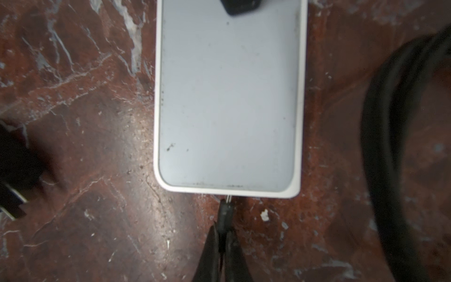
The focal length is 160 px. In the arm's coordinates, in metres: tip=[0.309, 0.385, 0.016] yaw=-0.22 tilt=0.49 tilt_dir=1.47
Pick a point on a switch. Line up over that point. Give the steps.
Switch: pixel (229, 98)
Spot straight below the gripper: (218, 229)
Offset right in the picture ≈ 0.007 m
Offset up in the picture ≈ 0.071 m
Picture right, in the arm's axes = (cos(yaw), sin(yaw)) = (cos(-0.22), sin(-0.22)) = (0.976, -0.218)
Picture up, in the arm's axes = (-sin(yaw), cos(yaw)) = (0.218, 0.976)
Move = offset right · picture right + offset up · picture up = 0.007 · (0.976, -0.218) + 0.071 · (0.218, 0.976) = (0.022, 0.068) m
Target = tip + move = (0.309, 0.385) + (0.022, 0.068) = (0.331, 0.453) m
Distance to move = √(0.022² + 0.068²) = 0.071 m
Lined up to begin with (within 0.02 m)? 0.071 ≥ 0.02, so no
